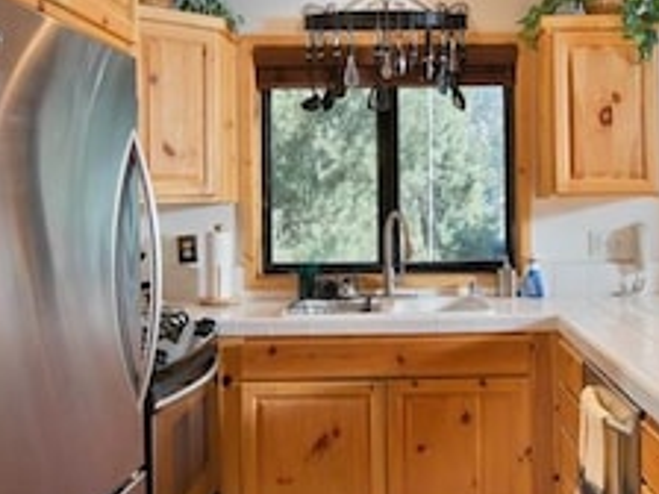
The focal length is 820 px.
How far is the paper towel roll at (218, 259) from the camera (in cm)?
359.0
